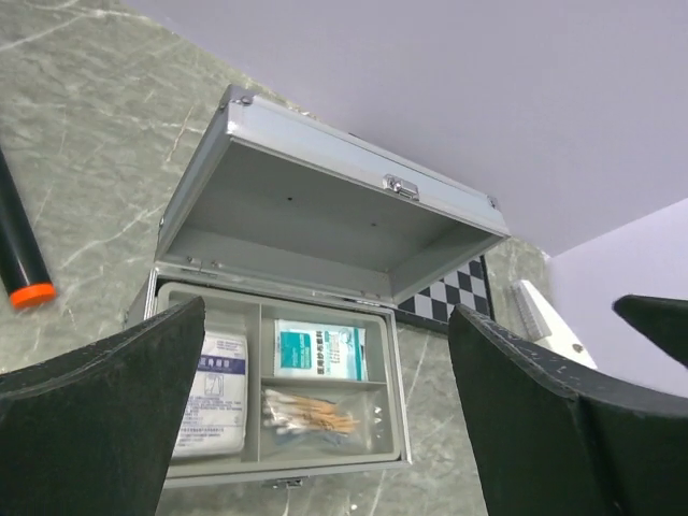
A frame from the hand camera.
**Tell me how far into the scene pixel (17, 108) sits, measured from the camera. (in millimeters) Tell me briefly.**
The z-distance from the camera to pixel (17, 108) is 438 mm.

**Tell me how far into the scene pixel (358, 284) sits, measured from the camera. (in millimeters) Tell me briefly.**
The z-distance from the camera to pixel (358, 284) is 447 mm.

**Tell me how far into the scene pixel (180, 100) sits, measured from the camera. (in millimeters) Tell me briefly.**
The z-distance from the camera to pixel (180, 100) is 563 mm.

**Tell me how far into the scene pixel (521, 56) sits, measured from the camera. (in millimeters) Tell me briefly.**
The z-distance from the camera to pixel (521, 56) is 606 mm.

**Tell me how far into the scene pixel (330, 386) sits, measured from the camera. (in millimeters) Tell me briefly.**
The z-distance from the camera to pixel (330, 386) is 416 mm.

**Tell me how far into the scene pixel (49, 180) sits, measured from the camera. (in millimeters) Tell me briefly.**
The z-distance from the camera to pixel (49, 180) is 427 mm.

